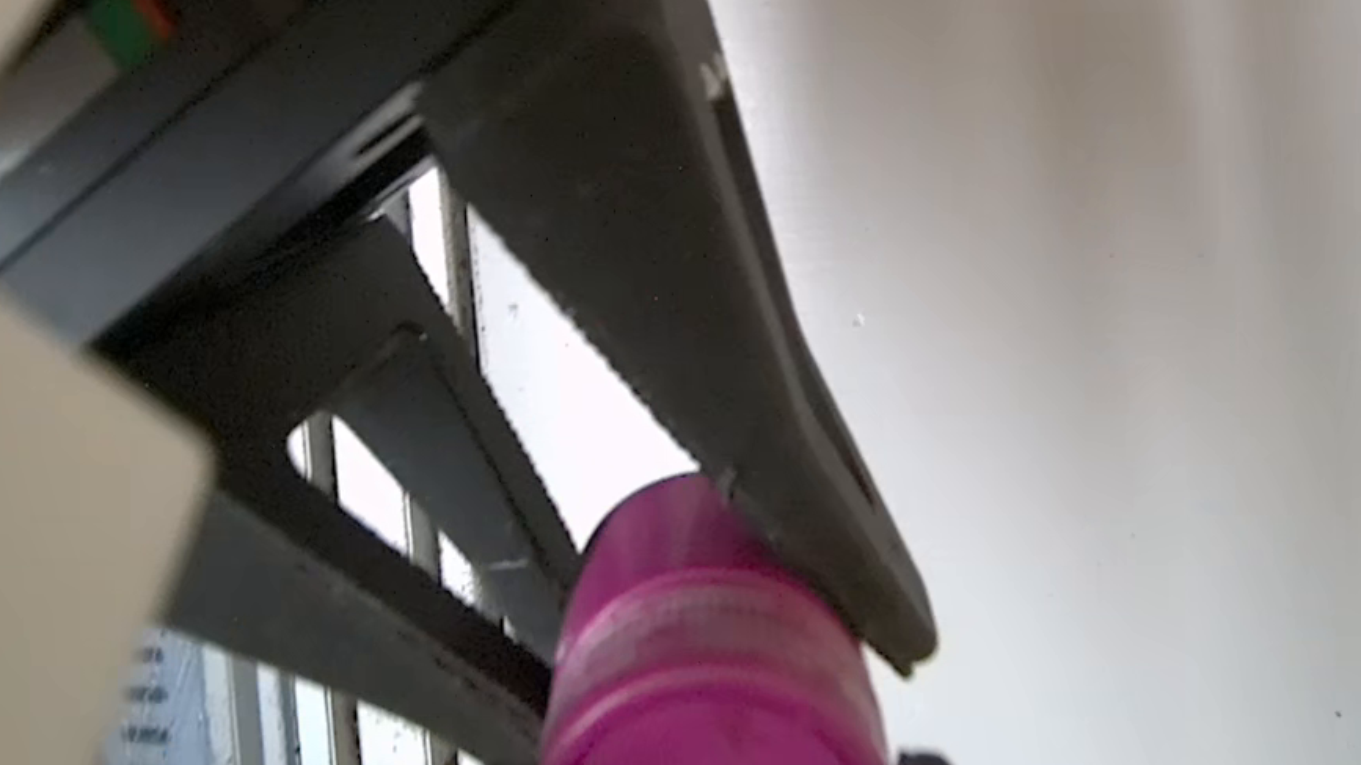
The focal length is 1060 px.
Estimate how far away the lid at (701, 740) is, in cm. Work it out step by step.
True span ≈ 3.0 cm
Edge pixels: (542, 740), (887, 740)
Span in pixels = 887 - 542 = 345 px
Distance = focal length × true span / span in pixels = 1060 × 3.0 / 345 = 9.2 cm
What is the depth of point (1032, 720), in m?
0.235
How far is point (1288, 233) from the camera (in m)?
0.219
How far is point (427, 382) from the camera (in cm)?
14.1
